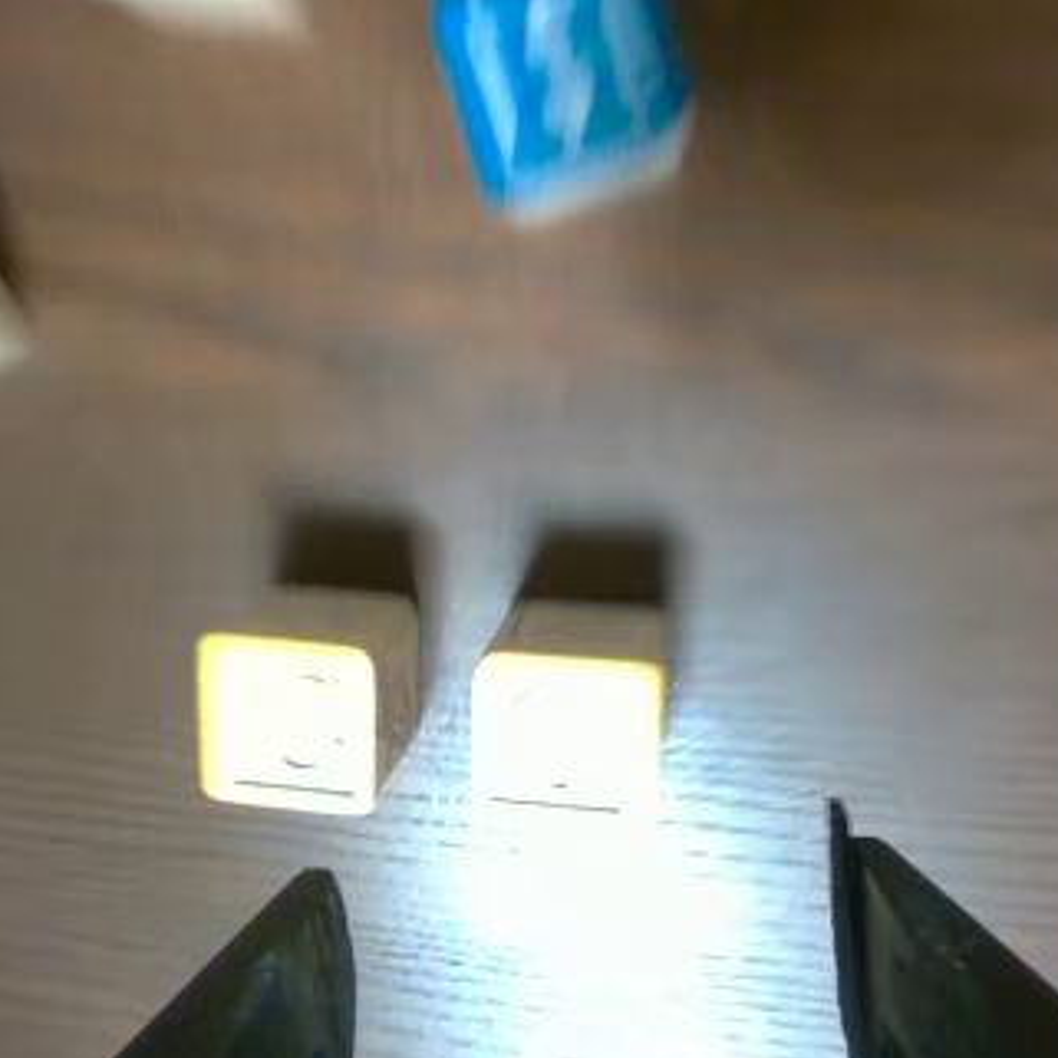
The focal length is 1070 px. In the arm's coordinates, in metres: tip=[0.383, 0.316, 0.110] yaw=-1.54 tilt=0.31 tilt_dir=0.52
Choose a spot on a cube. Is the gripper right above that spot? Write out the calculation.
Cube: at (571, 677)
Going straight down, the gripper lands at: (639, 702)
Gap right in the picture ~ -0.011 m
Gap up in the picture ~ 0.003 m
Picture right, in the arm's axes = (cos(yaw), sin(yaw)) = (cos(-1.54), sin(-1.54)) = (0.031, -1.000)
Picture up, in the arm's axes = (-sin(yaw), cos(yaw)) = (1.000, 0.031)
Move = gap right * picture right + gap up * picture up = -0.011 * (0.031, -1.000) + 0.003 * (1.000, 0.031) = (0.003, 0.011) m
New position = tip + move = (0.383, 0.316) + (0.003, 0.011) = (0.386, 0.327) m
Distance to move = sqrt(0.003**2 + 0.011**2) = 0.011 m
Lined up (within 0.02 m)? 0.011 < 0.02, so yes
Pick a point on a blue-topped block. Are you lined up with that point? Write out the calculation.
Blue-topped block: at (558, 41)
Going straight down, the gripper lands at: (639, 702)
Gap right in the picture ~ -0.013 m
Gap up in the picture ~ 0.097 m
Picture right, in the arm's axes = (cos(yaw), sin(yaw)) = (cos(-1.54), sin(-1.54)) = (0.031, -1.000)
Picture up, in the arm's axes = (-sin(yaw), cos(yaw)) = (1.000, 0.031)
Move = gap right * picture right + gap up * picture up = -0.013 * (0.031, -1.000) + 0.097 * (1.000, 0.031) = (0.097, 0.016) m
New position = tip + move = (0.383, 0.316) + (0.097, 0.016) = (0.480, 0.332) m
Distance to move = sqrt(0.097**2 + 0.016**2) = 0.098 m
Lined up (within 0.02 m)? 0.098 >= 0.02, so no
